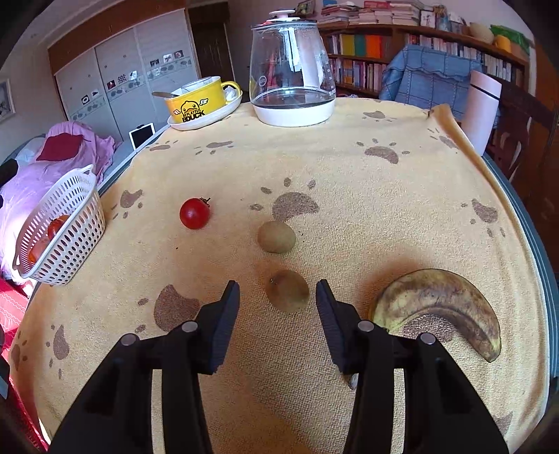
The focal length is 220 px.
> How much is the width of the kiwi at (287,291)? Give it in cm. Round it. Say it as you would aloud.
three centimetres
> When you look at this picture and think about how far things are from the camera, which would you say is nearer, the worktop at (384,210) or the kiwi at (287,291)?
the kiwi
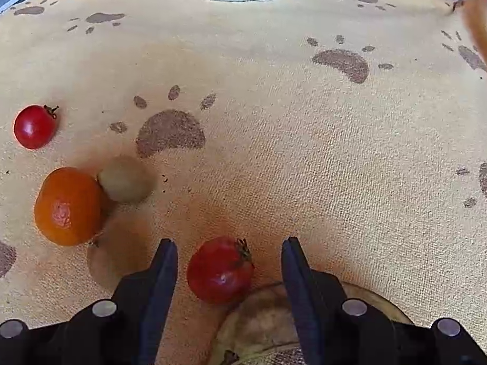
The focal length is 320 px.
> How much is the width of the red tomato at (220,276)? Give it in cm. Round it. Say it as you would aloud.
three centimetres
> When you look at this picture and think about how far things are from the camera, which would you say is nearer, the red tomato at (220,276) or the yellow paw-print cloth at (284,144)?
the red tomato
